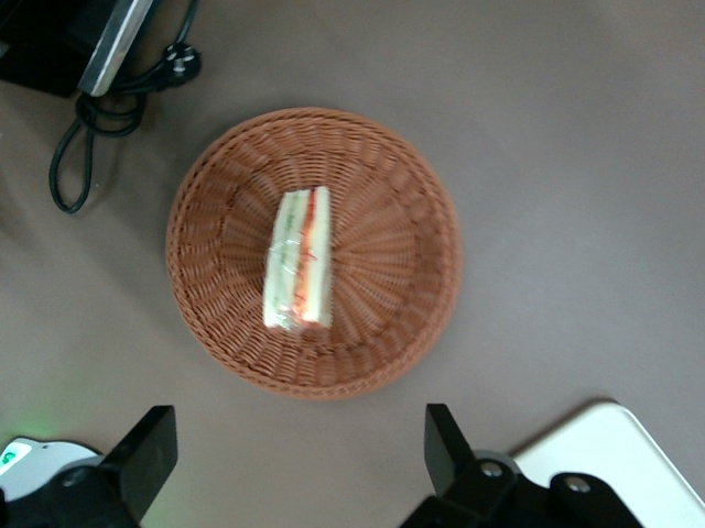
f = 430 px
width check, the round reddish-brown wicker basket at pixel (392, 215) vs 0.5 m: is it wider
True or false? false
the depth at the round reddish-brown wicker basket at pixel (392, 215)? Roughly 0.446 m from the viewpoint.
